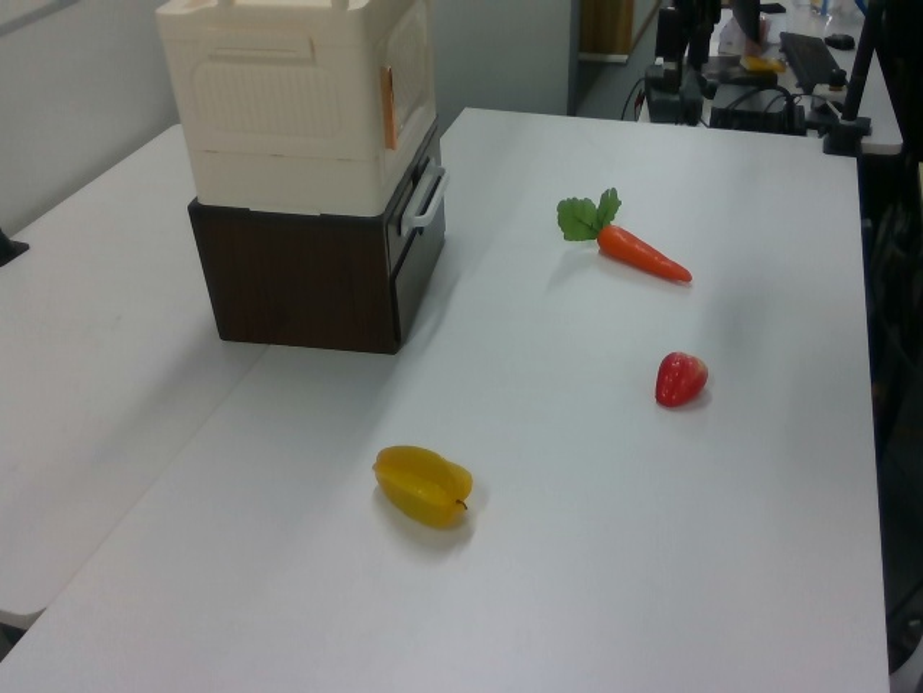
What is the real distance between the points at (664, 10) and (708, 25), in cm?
11.1
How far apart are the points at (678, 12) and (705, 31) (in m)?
0.125
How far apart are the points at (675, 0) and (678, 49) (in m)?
0.058
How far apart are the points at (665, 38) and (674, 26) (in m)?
0.018
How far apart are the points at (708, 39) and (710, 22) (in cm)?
3.3
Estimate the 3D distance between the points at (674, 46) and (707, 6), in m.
0.084
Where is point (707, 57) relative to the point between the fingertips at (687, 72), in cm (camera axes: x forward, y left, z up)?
1.7, -3.2, 2.7
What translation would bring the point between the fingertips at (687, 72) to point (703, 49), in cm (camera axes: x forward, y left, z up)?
1.5, -2.5, 3.6
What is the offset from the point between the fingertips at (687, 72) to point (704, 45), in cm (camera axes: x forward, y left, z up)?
1.0, -2.6, 4.0
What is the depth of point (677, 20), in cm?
106.9
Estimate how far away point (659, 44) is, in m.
1.095
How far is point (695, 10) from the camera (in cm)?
110.0
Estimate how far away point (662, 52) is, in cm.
110.0
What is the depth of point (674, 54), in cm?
109.0
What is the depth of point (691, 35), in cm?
110.5
